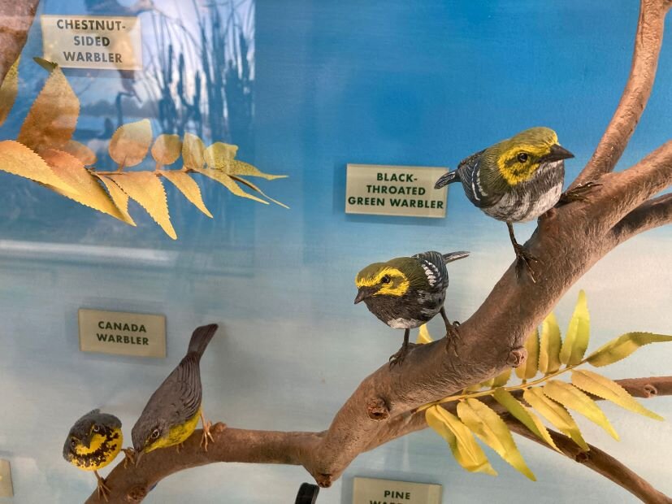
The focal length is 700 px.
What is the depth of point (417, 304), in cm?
44.2
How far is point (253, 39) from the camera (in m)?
0.566
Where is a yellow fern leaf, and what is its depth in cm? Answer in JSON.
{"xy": [609, 392], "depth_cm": 49.4}
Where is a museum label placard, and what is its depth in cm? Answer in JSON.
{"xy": [93, 41], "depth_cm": 56.6}
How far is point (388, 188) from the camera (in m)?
0.574
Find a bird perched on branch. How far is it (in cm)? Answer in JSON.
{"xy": [515, 180], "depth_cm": 37.0}
